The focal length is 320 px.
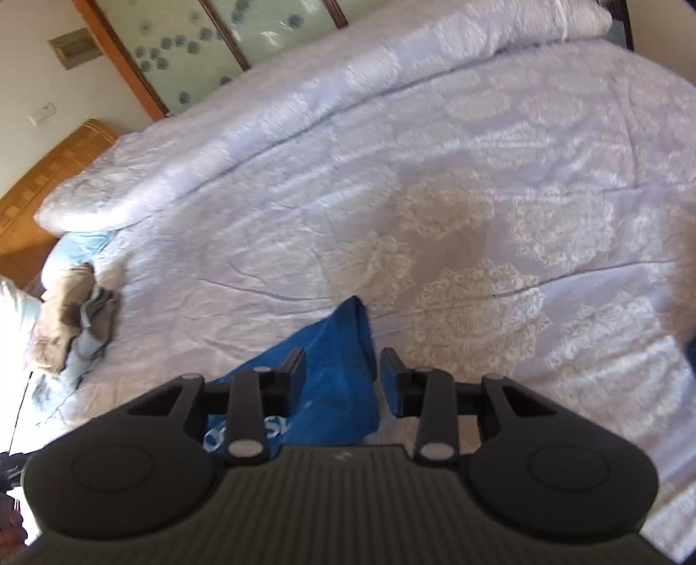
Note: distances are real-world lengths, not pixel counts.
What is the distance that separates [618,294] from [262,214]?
0.394m

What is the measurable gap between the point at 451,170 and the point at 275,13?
1.624 meters

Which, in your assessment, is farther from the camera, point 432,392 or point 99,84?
point 99,84

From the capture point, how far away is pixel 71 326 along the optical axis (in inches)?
14.48

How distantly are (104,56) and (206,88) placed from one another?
748 mm

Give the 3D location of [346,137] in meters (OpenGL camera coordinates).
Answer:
(0.008, 0.213, -0.454)

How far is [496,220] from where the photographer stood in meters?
0.234

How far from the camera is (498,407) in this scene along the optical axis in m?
0.070

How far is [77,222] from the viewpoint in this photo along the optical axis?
30.68 inches

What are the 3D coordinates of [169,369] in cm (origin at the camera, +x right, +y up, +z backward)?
(-17.8, -9.2, -29.6)

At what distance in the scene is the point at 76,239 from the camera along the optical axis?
30.33 inches

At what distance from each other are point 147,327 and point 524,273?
423 millimetres

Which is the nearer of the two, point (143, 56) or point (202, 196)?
point (202, 196)

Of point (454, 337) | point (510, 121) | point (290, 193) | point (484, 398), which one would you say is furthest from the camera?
point (290, 193)

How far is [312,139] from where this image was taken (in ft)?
1.668

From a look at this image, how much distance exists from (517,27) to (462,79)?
6.91 inches

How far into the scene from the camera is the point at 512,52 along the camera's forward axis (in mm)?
417

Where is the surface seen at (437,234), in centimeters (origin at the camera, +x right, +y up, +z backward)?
(7.7, 3.7, -25.3)

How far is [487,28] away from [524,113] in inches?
9.70

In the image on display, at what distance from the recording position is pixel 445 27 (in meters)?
0.406

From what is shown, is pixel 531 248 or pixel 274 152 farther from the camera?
pixel 274 152

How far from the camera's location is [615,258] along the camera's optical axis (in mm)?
163

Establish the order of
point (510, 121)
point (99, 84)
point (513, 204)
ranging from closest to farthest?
point (513, 204) < point (510, 121) < point (99, 84)
